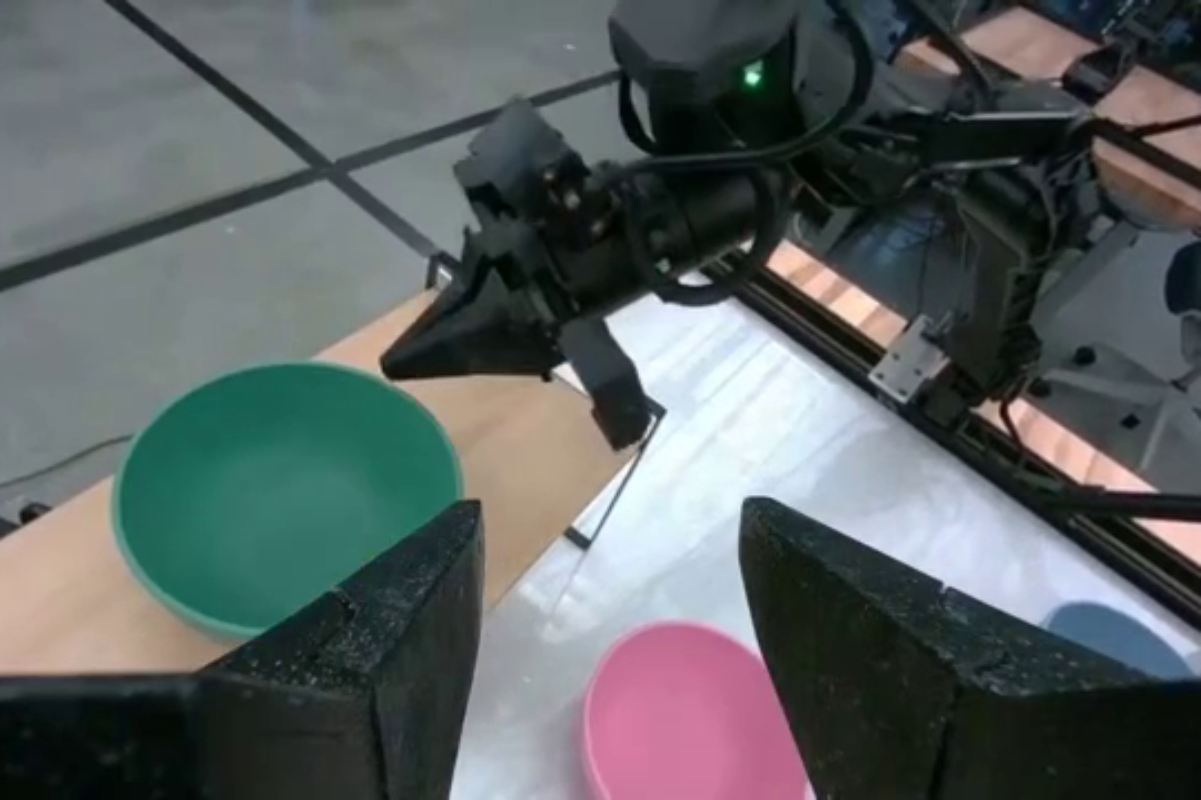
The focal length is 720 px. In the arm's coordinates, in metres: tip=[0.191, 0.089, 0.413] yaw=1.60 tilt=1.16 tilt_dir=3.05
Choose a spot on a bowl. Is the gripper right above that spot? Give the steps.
Bowl: at (285, 490)
Where the gripper would land: below the picture
Offset right in the picture ≈ -0.084 m
Offset up in the picture ≈ 0.161 m
Picture right, in the arm's axes = (cos(yaw), sin(yaw)) = (cos(1.60), sin(1.60)) = (-0.029, 1.000)
Picture up, in the arm's axes = (-sin(yaw), cos(yaw)) = (-1.000, -0.029)
Move = offset right · picture right + offset up · picture up = -0.084 · (-0.029, 1.000) + 0.161 · (-1.000, -0.029) = (-0.159, -0.089) m
New position = tip + move = (0.191, 0.089) + (-0.159, -0.089) = (0.032, 0.000) m
Length of the move = √((-0.159)² + (-0.089)²) = 0.182 m
Lined up (within 0.02 m)? 0.182 ≥ 0.02, so no
